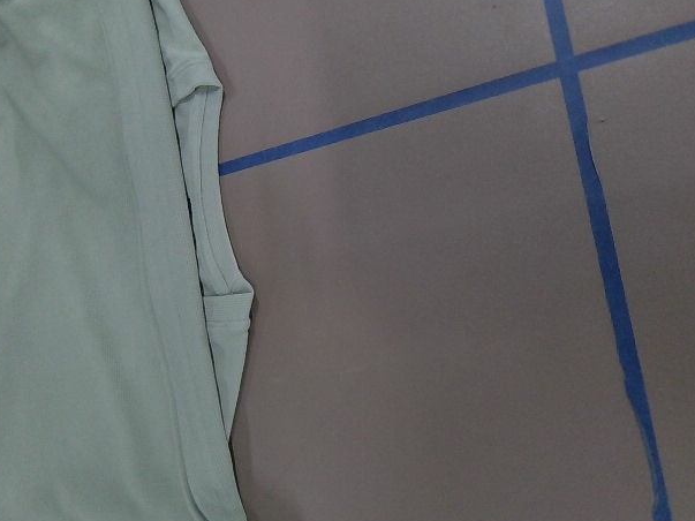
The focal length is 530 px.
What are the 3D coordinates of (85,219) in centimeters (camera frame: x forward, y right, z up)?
(44.3, -21.6, 3.4)

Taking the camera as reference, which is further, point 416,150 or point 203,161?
point 203,161

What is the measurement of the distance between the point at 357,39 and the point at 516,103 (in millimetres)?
120

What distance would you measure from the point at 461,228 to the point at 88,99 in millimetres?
337

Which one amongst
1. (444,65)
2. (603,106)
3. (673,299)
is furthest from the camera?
(444,65)

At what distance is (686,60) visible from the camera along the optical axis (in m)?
0.29

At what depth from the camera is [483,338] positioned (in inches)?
12.66

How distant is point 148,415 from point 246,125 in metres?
0.23

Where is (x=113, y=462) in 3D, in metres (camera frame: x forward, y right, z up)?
(0.412, -0.180, -0.156)

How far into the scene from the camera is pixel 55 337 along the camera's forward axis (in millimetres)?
444

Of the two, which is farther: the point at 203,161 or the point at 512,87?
the point at 203,161

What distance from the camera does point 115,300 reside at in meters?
0.42

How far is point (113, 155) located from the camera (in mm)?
438

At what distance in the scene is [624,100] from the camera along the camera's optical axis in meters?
0.30

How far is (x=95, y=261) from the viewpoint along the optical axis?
0.44 metres

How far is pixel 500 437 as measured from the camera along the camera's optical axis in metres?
0.31

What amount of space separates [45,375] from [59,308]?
2.23 inches

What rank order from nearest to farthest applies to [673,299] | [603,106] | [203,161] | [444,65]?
[673,299], [603,106], [444,65], [203,161]

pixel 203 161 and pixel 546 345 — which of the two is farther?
pixel 203 161

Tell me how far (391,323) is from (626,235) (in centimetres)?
14.7

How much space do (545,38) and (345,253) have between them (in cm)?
18.2

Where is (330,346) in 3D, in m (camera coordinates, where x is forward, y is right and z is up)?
(0.356, -0.012, -0.057)

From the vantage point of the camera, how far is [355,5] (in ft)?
1.22
